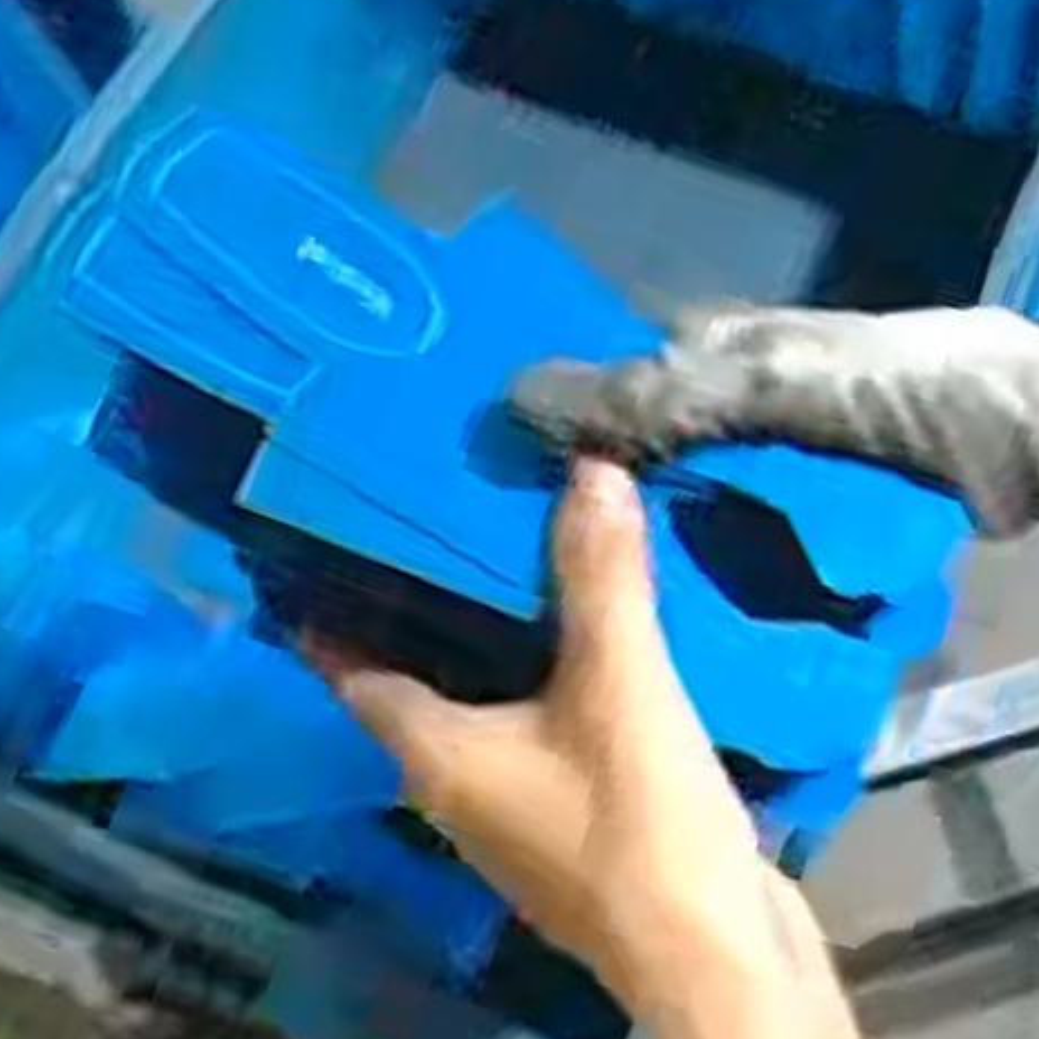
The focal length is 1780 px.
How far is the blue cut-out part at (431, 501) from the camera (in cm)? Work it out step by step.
Edges: (97, 208), (878, 725)
True size ≈ 20.4 cm
Size in pixels = √((878 - 97)² + (725 - 208)²) = 937 px
Depth = focal length × true size / size in pixels = 1780 × 20.4 / 937 = 38.8 cm
